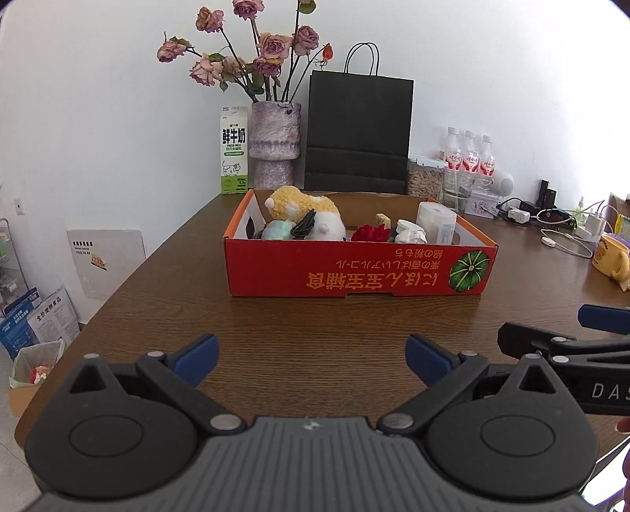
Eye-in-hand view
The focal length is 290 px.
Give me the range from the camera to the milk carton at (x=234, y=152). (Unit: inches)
27.2

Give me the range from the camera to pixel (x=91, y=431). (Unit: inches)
1.7

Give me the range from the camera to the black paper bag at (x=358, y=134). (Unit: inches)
25.7

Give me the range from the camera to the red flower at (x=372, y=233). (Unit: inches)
14.2

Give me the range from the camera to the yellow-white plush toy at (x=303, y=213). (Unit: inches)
15.5

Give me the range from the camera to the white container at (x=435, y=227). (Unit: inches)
14.8

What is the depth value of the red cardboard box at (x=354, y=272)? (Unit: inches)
12.2

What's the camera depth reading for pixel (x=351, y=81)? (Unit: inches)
23.8

